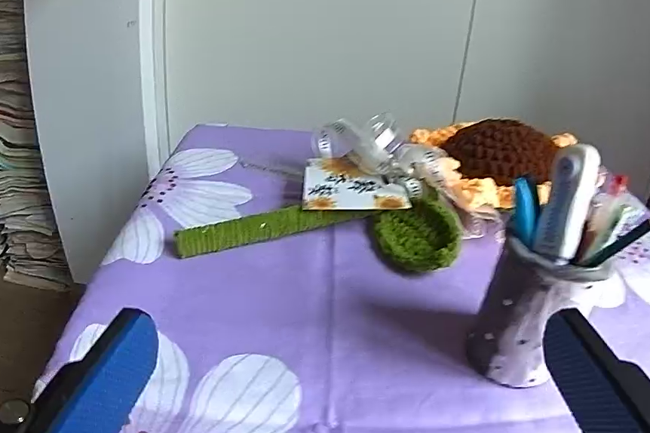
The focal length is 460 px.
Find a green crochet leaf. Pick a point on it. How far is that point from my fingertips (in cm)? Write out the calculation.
Where the fingertips would meet: at (355, 301), depth: about 13.1 cm
Green crochet leaf: at (418, 235), depth: about 38.5 cm
Ahead = object depth - fingertip depth = 38.5 - 13.1 = 25.4 cm
Right of the fingertips: about 5.2 cm
Down from the fingertips: about 1.1 cm
Total distance = sqrt(ahead^2 + right^2 + down^2) = sqrt(25.4^2 + 5.2^2 + 1.1^2) = 26.0 cm
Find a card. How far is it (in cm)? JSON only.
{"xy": [354, 194], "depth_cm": 40.6}
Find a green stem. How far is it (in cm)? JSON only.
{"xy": [264, 231], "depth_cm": 37.1}
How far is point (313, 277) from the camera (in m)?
0.35
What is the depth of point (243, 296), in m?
0.32
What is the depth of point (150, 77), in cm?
70.7
